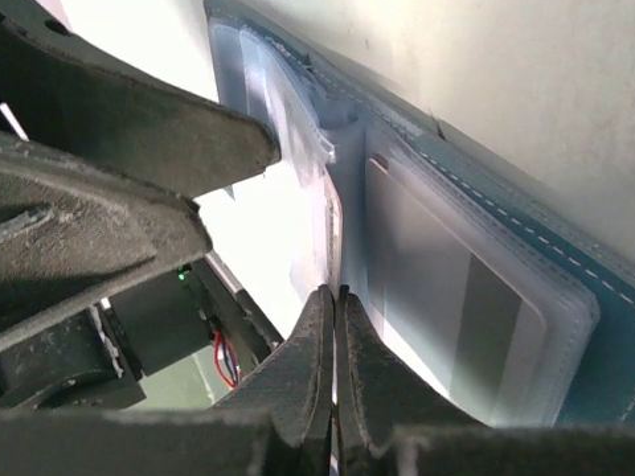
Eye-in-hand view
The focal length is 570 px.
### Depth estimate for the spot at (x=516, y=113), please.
8.8 cm

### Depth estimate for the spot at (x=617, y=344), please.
8.5 cm

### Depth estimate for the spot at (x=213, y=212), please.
32.5 cm

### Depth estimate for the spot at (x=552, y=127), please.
8.3 cm

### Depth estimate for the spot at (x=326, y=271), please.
14.5 cm

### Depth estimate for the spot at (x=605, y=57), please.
7.0 cm

